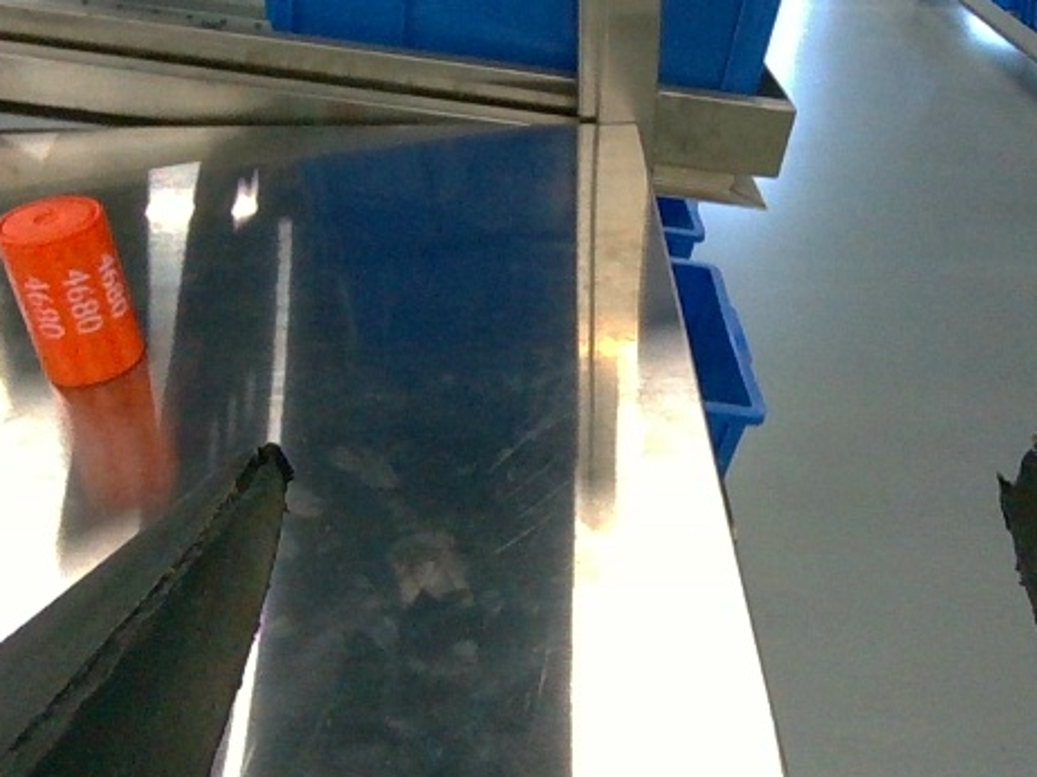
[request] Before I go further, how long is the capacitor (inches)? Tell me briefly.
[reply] The overall length of the capacitor works out to 3.6 in.
